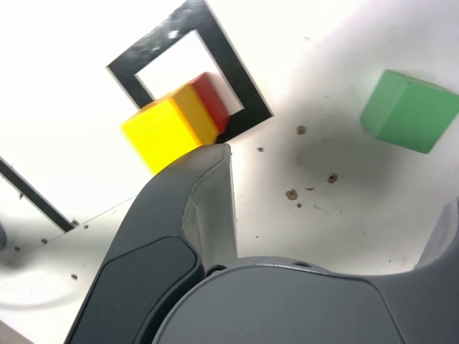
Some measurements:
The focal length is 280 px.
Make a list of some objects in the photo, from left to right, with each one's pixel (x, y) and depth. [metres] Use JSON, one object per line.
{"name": "yellow cube", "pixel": [166, 129], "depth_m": 0.162}
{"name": "red cube", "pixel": [202, 84], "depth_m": 0.204}
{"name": "green cube", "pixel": [402, 110], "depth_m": 0.175}

